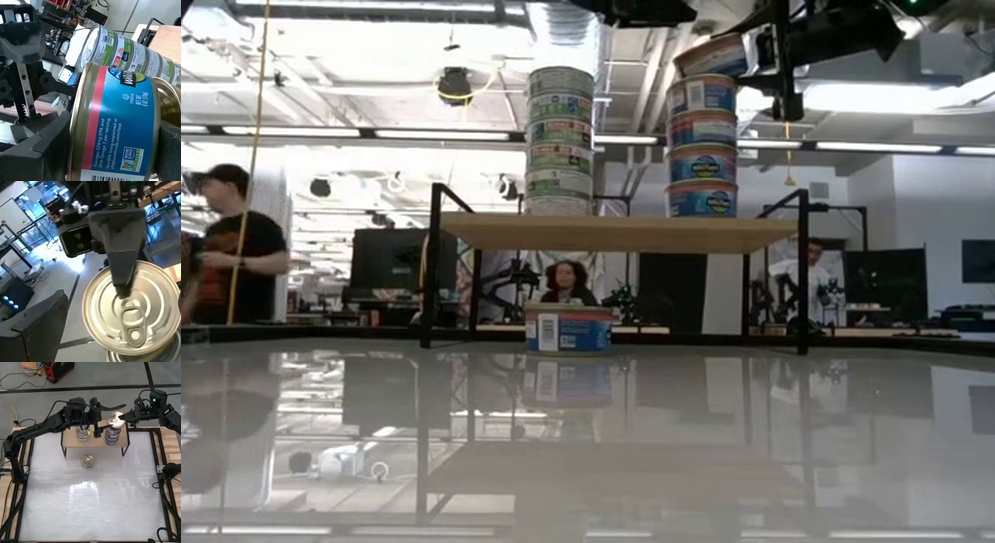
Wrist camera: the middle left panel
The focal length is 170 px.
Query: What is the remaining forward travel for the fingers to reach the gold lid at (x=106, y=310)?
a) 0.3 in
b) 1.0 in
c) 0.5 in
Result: b
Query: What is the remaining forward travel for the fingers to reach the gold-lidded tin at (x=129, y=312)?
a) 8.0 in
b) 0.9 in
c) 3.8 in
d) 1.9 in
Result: b
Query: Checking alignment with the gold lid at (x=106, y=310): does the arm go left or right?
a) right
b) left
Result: b
